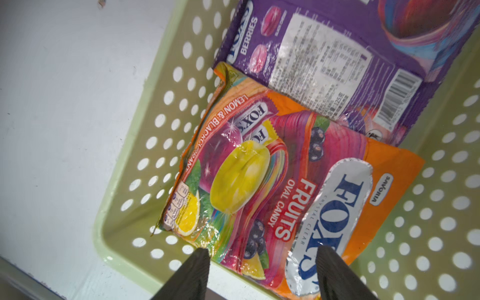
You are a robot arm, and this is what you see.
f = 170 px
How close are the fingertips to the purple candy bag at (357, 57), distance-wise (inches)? 5.3 in
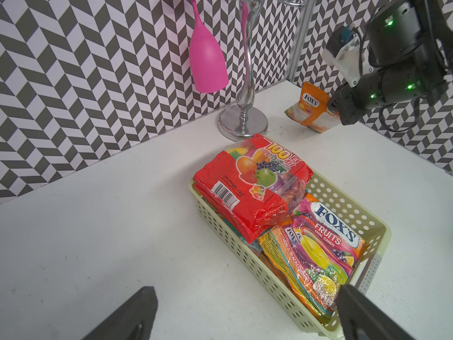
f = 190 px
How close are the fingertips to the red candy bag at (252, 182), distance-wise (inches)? 8.8 in
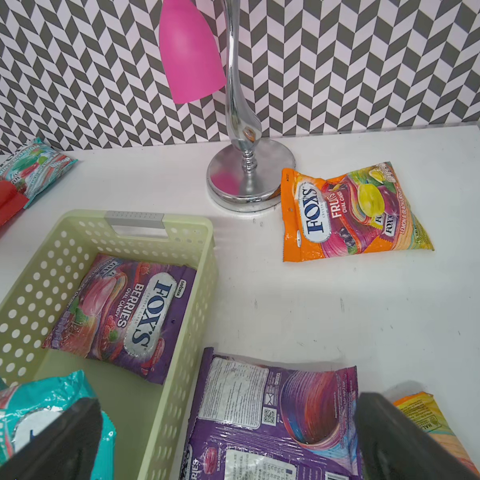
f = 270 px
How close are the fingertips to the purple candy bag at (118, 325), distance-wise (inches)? 9.7 in
